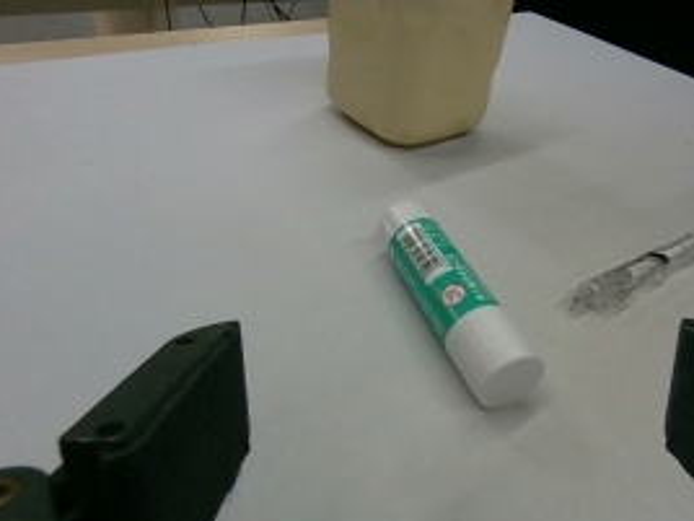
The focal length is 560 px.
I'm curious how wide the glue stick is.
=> Approximately 24 mm
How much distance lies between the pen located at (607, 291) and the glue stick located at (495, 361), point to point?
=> Approximately 96 mm
